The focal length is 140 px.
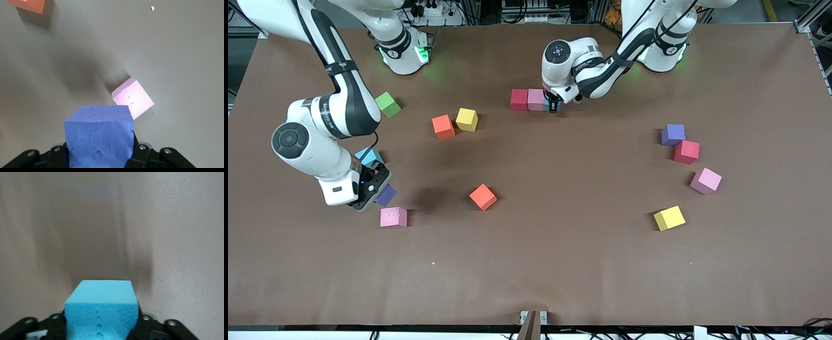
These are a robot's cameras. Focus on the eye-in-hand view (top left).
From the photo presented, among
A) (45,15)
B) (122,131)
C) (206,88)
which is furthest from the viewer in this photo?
(206,88)

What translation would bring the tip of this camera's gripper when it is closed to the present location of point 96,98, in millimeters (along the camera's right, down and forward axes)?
(-28, -26, 158)

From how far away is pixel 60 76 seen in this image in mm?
315

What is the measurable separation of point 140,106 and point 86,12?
0.23m

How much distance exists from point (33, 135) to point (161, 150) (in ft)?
1.09

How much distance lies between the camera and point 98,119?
12.1 centimetres

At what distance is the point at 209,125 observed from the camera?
1.090 ft

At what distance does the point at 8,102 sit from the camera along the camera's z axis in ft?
1.05

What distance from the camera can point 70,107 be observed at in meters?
0.32

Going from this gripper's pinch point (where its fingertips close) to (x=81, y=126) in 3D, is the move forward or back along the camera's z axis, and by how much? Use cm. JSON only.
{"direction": "back", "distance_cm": 4.6}

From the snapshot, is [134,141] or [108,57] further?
[108,57]

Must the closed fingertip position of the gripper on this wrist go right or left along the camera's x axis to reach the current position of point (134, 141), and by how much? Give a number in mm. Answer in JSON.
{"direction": "right", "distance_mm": 31}

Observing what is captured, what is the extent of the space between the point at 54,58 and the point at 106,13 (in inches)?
6.12

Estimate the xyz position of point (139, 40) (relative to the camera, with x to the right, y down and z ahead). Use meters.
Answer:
(0.061, -0.101, 0.308)

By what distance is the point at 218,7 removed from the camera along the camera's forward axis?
0.30m

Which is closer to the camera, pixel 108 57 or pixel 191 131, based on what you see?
pixel 108 57

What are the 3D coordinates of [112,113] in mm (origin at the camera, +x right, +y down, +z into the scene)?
(-1, 30, 143)

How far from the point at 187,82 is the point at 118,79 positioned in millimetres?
164

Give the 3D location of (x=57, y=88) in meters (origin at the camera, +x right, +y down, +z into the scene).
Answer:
(-0.131, 0.009, 0.318)

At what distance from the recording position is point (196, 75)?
0.32m

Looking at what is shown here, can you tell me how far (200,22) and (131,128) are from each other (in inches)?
12.46

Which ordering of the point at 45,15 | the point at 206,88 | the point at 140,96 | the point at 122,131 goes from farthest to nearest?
the point at 206,88 > the point at 45,15 > the point at 140,96 > the point at 122,131

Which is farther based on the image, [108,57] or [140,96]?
[108,57]

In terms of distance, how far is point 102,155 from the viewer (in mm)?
122

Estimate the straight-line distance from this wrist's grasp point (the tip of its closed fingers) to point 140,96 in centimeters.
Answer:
12.5

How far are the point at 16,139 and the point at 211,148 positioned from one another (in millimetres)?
486

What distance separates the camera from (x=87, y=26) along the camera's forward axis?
0.30 meters
